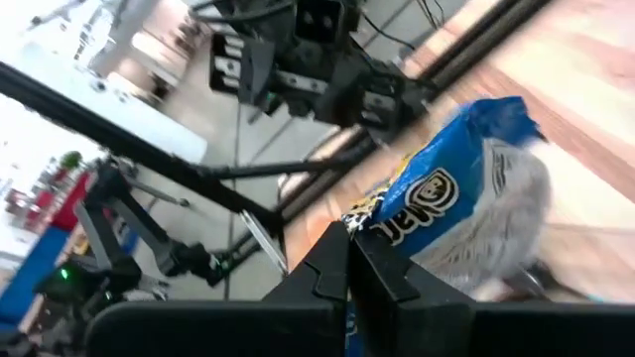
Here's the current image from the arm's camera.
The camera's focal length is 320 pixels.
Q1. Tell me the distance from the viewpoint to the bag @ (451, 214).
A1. 11.0 centimetres

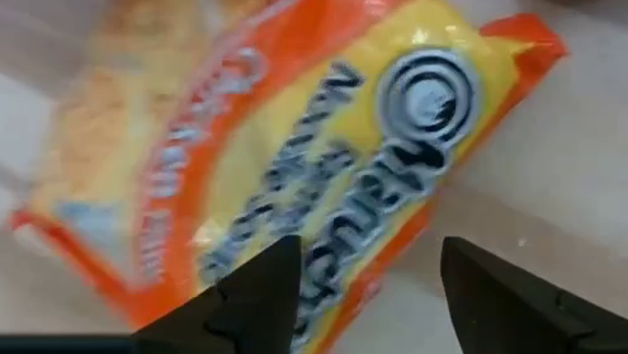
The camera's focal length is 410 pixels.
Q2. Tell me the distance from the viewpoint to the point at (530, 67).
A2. 10.5 centimetres

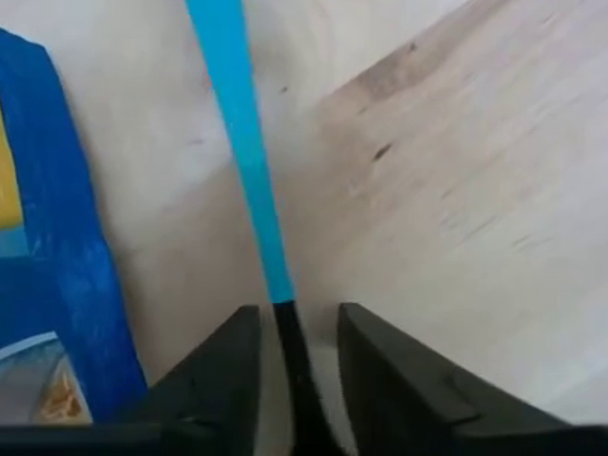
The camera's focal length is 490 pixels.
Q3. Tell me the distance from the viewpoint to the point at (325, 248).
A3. 10.1 centimetres

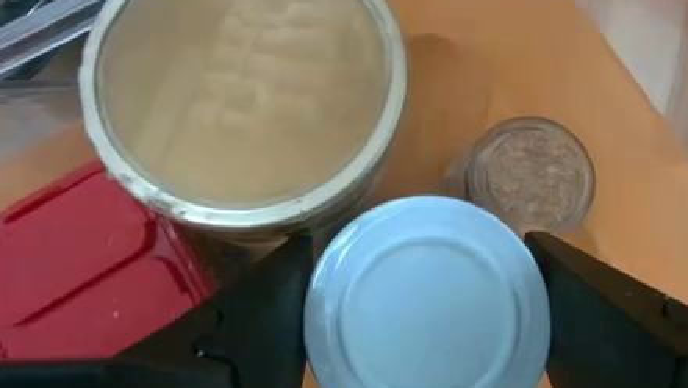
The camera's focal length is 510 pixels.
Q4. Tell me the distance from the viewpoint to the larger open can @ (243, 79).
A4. 9.6 centimetres

